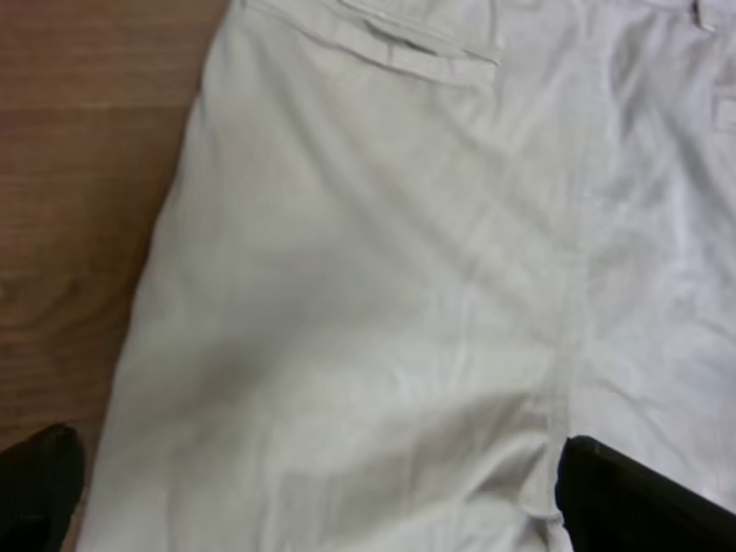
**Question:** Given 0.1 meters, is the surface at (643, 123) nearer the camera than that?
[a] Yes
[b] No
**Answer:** b

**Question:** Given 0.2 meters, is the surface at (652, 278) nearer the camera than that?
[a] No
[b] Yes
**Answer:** a

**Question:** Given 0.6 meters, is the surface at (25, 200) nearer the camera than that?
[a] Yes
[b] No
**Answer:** a

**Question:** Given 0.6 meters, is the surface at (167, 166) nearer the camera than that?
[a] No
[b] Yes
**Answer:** b

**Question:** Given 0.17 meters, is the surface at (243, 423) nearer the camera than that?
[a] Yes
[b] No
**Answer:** b

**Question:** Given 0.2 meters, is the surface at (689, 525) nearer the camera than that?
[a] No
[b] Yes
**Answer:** b

